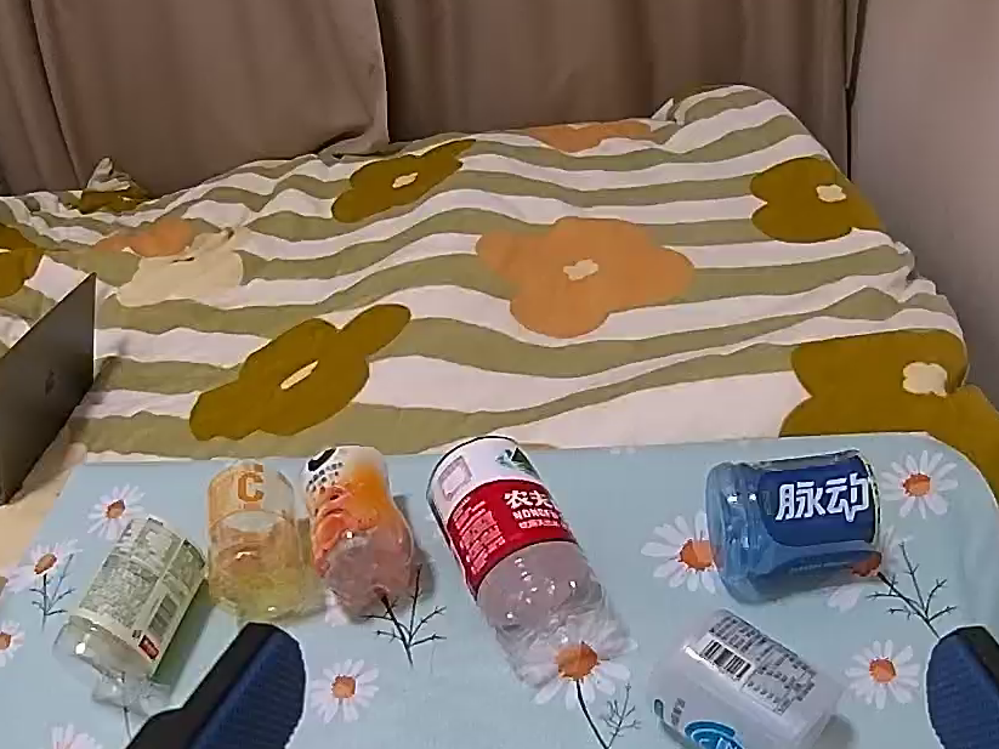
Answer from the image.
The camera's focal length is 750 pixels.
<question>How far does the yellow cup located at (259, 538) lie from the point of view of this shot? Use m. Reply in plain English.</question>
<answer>Looking through the camera, the yellow cup located at (259, 538) is about 0.386 m away.</answer>
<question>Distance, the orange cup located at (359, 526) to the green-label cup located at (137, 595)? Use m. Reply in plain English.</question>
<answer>Measured in 3D, the distance from the orange cup located at (359, 526) to the green-label cup located at (137, 595) is 0.144 m.</answer>
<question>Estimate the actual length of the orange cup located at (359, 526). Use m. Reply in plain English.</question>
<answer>The longest visible dimension of the orange cup located at (359, 526) is 0.100 m.</answer>
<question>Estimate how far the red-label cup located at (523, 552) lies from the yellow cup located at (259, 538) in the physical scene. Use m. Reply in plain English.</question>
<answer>The direct distance between the yellow cup located at (259, 538) and the red-label cup located at (523, 552) works out to 0.157 m.</answer>
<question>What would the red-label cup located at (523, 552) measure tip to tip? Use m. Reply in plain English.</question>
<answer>The estimate for the length of the red-label cup located at (523, 552) is 0.133 m.</answer>
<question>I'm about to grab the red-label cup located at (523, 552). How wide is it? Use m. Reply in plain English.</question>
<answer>In reality, the red-label cup located at (523, 552) is 0.060 m wide.</answer>
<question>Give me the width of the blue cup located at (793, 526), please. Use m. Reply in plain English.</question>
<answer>The blue cup located at (793, 526) measures 0.093 m across.</answer>
